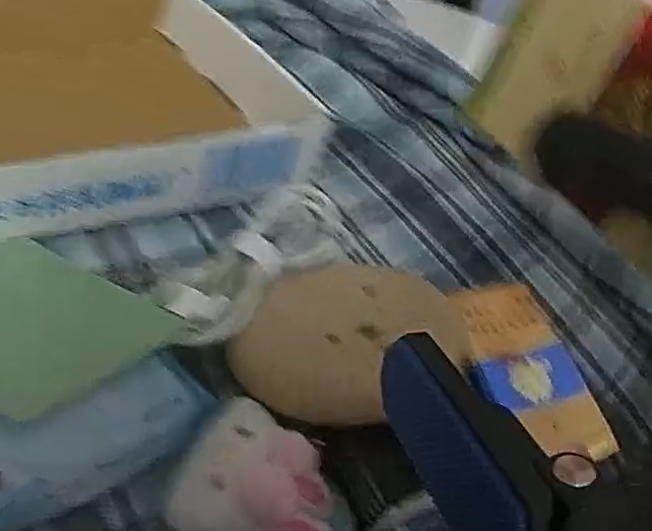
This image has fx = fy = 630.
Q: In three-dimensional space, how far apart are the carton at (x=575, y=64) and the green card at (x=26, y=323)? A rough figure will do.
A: I'd say 7 in.
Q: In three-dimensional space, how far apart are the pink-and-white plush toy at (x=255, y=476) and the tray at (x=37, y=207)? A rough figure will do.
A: I'd say 5 in.
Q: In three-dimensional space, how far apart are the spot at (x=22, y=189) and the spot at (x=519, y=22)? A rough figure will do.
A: I'd say 7 in.
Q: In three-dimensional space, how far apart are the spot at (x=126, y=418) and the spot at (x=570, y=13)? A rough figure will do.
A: I'd say 6 in.
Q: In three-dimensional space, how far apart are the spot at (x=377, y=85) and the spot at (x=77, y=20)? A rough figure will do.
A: I'd say 8 in.
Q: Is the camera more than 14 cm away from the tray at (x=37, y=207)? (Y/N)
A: Y
